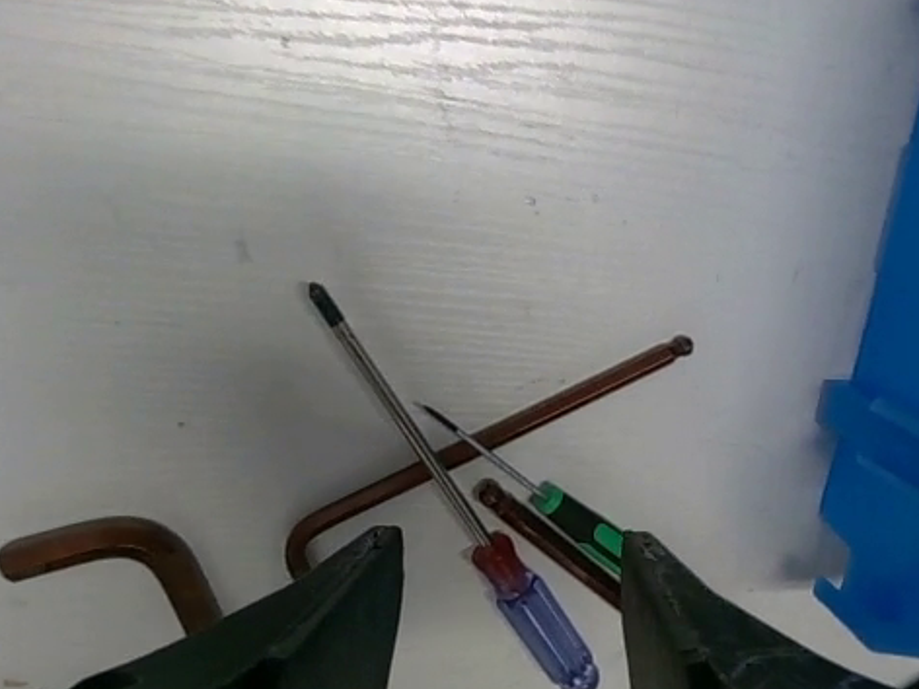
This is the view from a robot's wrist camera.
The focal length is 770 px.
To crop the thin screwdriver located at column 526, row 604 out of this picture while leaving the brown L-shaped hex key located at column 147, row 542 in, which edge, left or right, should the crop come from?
right
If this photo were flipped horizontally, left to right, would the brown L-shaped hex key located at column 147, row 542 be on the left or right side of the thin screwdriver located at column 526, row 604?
right
